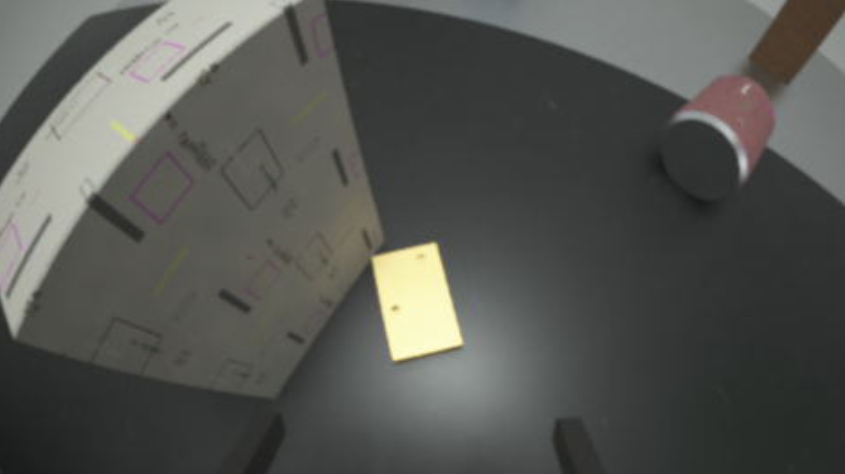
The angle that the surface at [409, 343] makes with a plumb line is 90°.
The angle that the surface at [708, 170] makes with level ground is 90°.
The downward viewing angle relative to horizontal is 64°.
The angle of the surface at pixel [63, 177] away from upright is 90°.
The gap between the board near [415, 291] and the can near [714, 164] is 18.8 cm.
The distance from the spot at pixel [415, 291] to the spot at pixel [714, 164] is 22.4 cm.
